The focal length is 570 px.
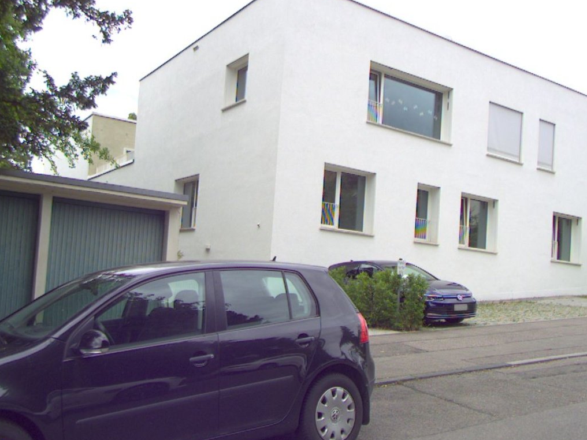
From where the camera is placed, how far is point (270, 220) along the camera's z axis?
1595 centimetres

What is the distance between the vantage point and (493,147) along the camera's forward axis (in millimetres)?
22137

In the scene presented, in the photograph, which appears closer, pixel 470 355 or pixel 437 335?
pixel 470 355

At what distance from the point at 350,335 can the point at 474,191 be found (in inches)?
691

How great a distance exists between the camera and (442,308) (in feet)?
41.9

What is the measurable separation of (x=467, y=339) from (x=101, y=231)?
7035 millimetres

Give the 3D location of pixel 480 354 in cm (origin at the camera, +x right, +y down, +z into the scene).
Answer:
(279, 198, 898)

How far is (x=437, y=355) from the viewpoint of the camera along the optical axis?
8680 millimetres

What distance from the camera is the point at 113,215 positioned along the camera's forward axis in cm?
1089

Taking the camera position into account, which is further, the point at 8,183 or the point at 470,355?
the point at 8,183

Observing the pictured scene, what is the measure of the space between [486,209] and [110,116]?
21.2 meters

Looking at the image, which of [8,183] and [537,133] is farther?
[537,133]

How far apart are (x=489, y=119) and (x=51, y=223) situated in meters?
16.9

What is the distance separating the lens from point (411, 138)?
1945cm

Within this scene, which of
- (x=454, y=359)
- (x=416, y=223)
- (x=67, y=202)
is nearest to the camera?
(x=454, y=359)

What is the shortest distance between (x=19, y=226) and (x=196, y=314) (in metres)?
7.28

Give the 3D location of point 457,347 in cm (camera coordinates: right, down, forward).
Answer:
(262, 199, 954)

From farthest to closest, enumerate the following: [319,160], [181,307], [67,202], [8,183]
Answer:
[319,160], [67,202], [8,183], [181,307]

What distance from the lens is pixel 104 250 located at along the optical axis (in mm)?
10753

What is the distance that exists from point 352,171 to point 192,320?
14.4 meters

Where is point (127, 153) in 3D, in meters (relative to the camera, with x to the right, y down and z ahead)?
(-8.21, -3.17, 27.36)

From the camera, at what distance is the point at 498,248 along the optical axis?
22046mm

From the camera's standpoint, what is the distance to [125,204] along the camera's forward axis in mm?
11035
